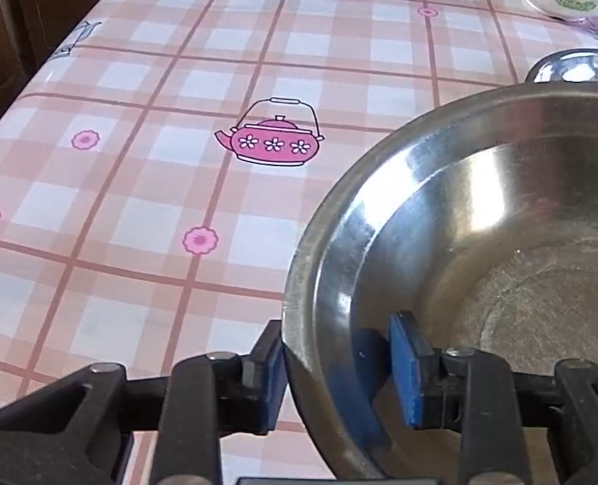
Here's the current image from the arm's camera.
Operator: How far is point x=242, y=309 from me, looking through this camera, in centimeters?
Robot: 26.2 cm
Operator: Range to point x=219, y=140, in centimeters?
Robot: 33.9 cm
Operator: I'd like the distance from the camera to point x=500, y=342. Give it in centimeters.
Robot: 16.6 cm
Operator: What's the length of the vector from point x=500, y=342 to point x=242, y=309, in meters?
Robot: 0.135 m
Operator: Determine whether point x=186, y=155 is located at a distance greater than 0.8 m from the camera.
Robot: no
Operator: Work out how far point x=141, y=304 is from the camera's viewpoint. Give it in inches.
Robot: 10.3 in
